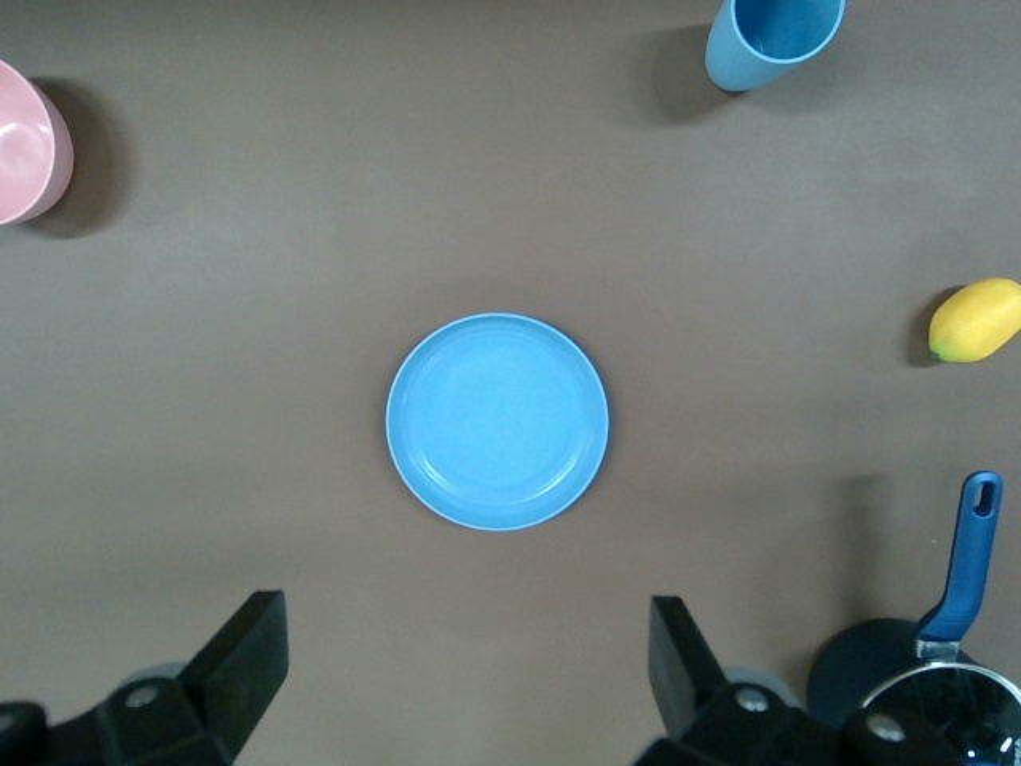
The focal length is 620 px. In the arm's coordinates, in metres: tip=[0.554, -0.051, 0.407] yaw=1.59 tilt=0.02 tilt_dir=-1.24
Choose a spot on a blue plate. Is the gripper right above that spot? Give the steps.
Blue plate: at (496, 422)
Spot straight below the gripper: (507, 397)
Error right in the image: about -0.009 m
Error up in the image: about -0.022 m
Image right, in the arm's axes = (cos(yaw), sin(yaw)) = (cos(1.59), sin(1.59)) = (-0.019, 1.000)
Image up, in the arm's axes = (-sin(yaw), cos(yaw)) = (-1.000, -0.019)
Move = error right * image right + error up * image up = -0.009 * (-0.019, 1.000) + (-0.022) * (-1.000, -0.019) = (0.022, -0.009) m
Goal = tip + move = (0.554, -0.051) + (0.022, -0.009) = (0.576, -0.060) m
Distance to move = sqrt(0.022^2 + (-0.009)^2) = 0.024 m
Lined up (within 0.02 m)? 0.024 >= 0.02, so no
